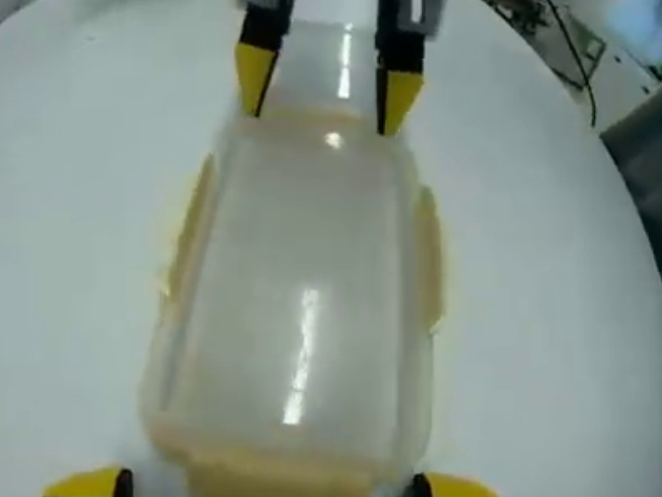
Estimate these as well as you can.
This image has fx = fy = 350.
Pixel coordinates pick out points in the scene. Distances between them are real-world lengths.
<question>Report the point-to-point distance between point column 89, row 219 and point column 354, row 22.</question>
<answer>33.6 cm.</answer>
<question>Where along the depth axis is point column 374, row 62, counting from the camera?</question>
<answer>27.7 cm.</answer>
<question>Let me know the depth of point column 89, row 219.</question>
<answer>15.4 cm.</answer>
<question>What's the depth of point column 162, row 105 in this frame?</question>
<answer>21.0 cm.</answer>
<question>In the actual world, point column 150, row 155 is how far from point column 297, row 127?</question>
<answer>8.8 cm.</answer>
<question>Point column 521, row 67 is how far from point column 374, row 62?</question>
<answer>24.2 cm.</answer>
